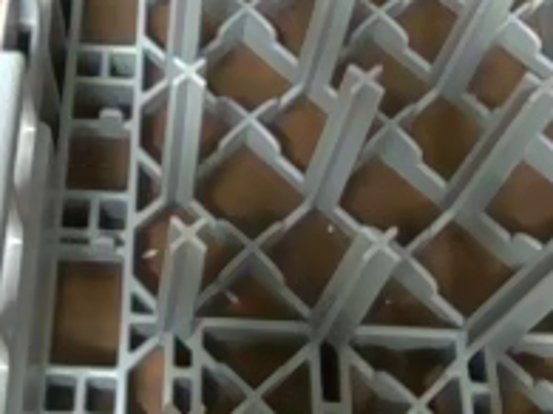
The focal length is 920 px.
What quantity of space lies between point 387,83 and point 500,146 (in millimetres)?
81

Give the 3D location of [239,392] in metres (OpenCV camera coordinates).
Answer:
(-0.013, 0.061, 0.309)

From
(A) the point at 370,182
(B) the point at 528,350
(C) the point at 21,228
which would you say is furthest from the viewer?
(A) the point at 370,182

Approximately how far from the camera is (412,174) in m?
0.363

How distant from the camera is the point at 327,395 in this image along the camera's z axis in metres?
0.318

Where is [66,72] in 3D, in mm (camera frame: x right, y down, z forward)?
(-82, -53, 351)

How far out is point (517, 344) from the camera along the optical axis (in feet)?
1.101

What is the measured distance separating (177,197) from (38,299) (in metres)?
0.071

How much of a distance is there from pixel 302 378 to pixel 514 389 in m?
0.071

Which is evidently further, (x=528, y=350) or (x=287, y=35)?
(x=287, y=35)

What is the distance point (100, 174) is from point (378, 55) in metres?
0.126

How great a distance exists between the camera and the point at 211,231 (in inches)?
13.26

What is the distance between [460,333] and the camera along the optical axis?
1.086ft

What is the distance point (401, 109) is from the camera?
1.243ft

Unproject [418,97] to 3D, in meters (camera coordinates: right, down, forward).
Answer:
(0.054, -0.044, 0.382)

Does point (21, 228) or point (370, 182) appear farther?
point (370, 182)

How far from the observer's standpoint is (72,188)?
34.1cm

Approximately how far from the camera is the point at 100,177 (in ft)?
1.134

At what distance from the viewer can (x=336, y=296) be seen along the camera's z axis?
292 mm

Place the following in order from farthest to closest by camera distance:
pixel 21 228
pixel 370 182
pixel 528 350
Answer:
pixel 370 182 > pixel 528 350 > pixel 21 228

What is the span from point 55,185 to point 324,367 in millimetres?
114

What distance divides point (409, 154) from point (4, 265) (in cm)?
17.1

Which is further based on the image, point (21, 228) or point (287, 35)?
point (287, 35)
